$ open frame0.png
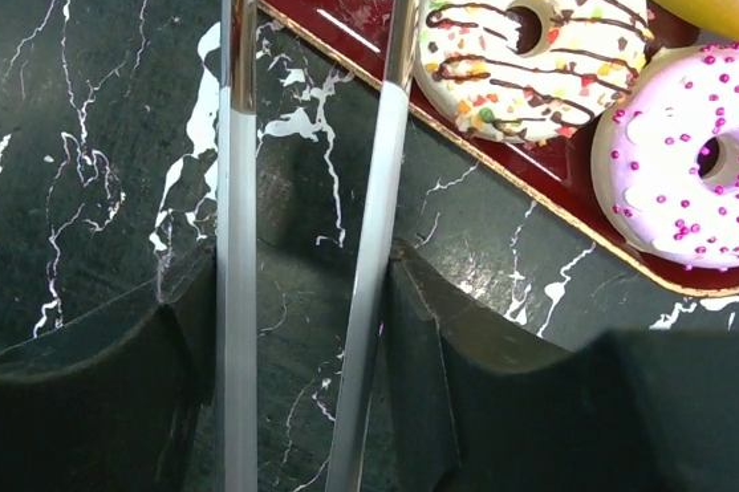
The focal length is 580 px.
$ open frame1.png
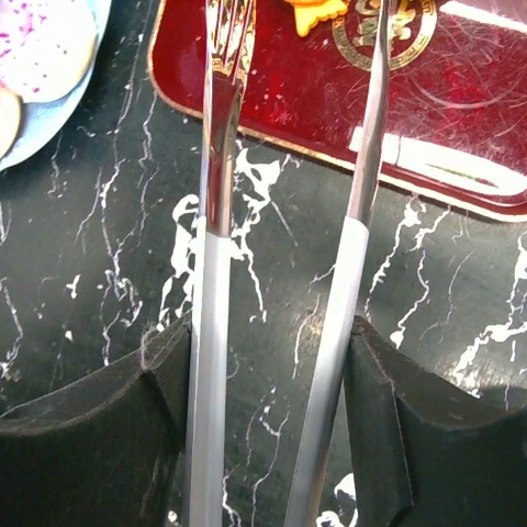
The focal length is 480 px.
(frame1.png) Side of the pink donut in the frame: left.
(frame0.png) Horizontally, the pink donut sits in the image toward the right.
